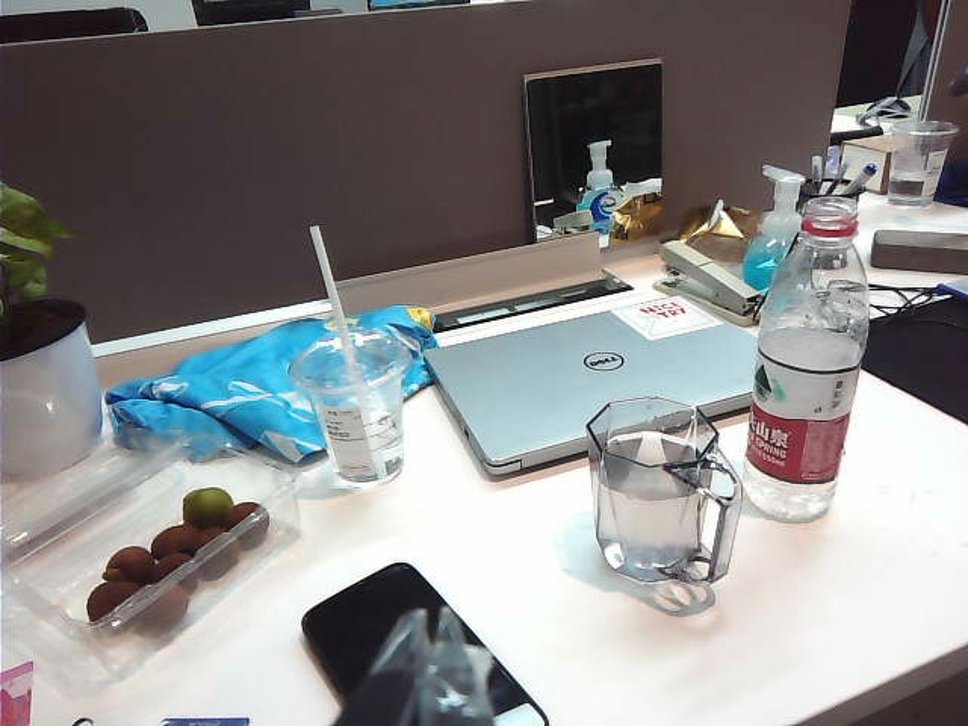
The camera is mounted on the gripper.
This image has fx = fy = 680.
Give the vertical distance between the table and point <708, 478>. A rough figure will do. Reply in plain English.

It's 4 inches up.

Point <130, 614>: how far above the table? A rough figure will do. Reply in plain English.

It's 2 inches up.

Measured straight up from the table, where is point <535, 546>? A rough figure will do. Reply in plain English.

Its height is 0 inches.

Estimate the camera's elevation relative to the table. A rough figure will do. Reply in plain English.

It's 14 inches up.

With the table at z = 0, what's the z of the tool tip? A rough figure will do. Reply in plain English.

I'd estimate 11 inches.

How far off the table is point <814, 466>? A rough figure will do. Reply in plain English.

It's 2 inches up.

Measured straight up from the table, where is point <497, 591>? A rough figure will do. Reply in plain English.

It's 0 inches up.

